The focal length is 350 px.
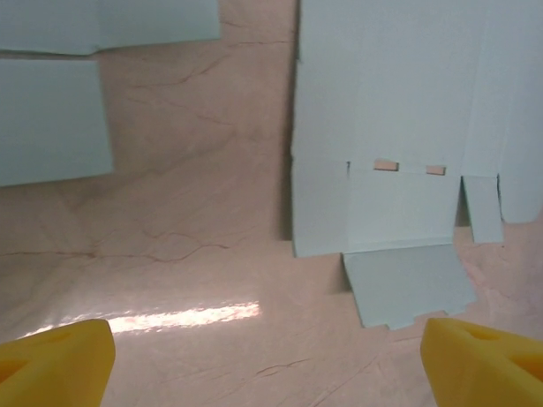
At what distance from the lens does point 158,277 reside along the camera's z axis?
0.429ft

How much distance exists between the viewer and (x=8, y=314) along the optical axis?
0.11m

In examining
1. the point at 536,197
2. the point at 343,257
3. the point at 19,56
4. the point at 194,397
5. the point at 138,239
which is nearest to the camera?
the point at 19,56

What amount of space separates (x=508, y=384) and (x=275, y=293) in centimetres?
10.7

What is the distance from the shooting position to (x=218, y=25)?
129mm

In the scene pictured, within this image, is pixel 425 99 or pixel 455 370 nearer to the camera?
pixel 455 370

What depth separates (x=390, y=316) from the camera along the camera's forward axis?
0.587ft

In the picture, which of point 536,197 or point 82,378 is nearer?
point 82,378

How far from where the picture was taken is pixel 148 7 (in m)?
0.12

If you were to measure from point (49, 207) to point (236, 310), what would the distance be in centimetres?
8.4

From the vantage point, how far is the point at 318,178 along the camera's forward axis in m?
0.16

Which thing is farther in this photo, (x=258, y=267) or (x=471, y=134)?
(x=471, y=134)

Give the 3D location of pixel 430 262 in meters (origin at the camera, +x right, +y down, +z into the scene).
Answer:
(0.098, 0.037, 0.216)

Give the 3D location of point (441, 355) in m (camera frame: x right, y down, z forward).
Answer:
(0.042, 0.037, 0.085)

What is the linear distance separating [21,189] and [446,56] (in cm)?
22.0

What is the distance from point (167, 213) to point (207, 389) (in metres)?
0.08

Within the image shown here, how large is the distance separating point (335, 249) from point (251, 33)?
4.14 inches

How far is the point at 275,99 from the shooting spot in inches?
5.81

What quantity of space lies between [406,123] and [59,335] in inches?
7.27

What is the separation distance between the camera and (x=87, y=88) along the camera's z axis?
0.351 ft

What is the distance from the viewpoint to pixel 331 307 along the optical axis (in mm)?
182

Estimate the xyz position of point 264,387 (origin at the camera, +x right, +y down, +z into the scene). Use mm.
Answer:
(-3, 89, 166)

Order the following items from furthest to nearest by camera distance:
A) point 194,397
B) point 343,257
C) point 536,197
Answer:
1. point 536,197
2. point 343,257
3. point 194,397
